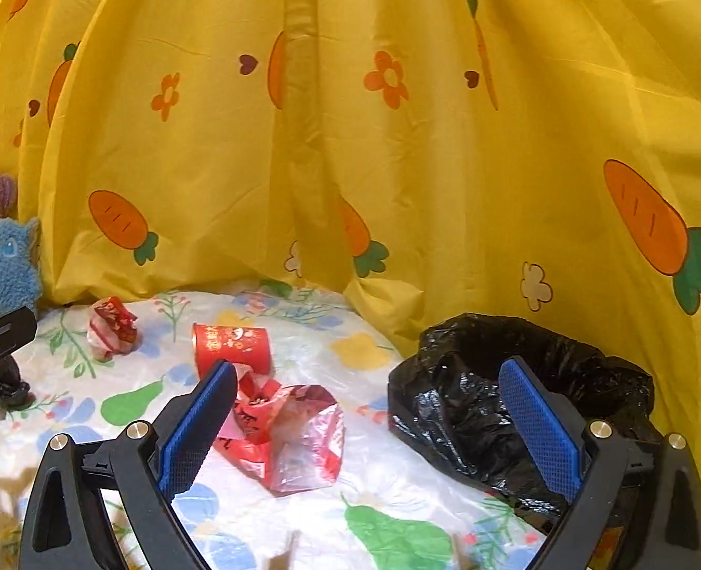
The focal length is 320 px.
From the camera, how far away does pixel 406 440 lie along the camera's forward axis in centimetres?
26.1

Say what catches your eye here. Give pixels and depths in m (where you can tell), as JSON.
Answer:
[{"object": "black trash bag", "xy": [473, 403], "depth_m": 0.237}, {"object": "red-and-clear plastic bag", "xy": [286, 434]}]

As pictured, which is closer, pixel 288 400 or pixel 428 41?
pixel 288 400

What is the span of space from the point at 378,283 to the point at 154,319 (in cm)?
34.7

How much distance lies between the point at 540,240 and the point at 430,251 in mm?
165

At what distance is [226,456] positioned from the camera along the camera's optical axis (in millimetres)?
235

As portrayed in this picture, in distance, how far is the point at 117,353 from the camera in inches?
13.50

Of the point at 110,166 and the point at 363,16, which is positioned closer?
the point at 363,16

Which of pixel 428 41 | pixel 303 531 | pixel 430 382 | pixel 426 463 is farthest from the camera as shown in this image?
pixel 428 41

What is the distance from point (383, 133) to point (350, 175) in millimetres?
78

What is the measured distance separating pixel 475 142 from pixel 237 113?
35.0 cm

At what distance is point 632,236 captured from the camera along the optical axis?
203mm

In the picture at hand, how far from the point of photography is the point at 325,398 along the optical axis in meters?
0.26

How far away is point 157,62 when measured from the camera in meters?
0.38

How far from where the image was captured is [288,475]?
0.22 m

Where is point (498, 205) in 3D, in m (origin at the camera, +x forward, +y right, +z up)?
(0.404, 0.206, 0.111)

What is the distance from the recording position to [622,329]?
277 mm

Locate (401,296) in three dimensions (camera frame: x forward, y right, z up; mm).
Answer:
(465, 74, -17)
